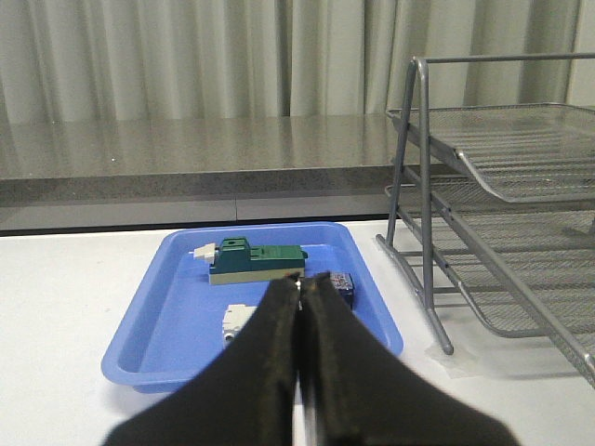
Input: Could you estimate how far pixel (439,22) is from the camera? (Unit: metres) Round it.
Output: approx. 1.25 meters
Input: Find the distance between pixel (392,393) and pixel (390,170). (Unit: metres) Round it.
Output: approx. 0.70 meters
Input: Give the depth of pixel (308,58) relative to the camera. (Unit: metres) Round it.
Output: approx. 1.24 meters
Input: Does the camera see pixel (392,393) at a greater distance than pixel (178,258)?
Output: no
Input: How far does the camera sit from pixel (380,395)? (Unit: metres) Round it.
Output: approx. 0.07 meters
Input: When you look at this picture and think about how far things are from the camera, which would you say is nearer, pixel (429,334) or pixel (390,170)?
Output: pixel (429,334)
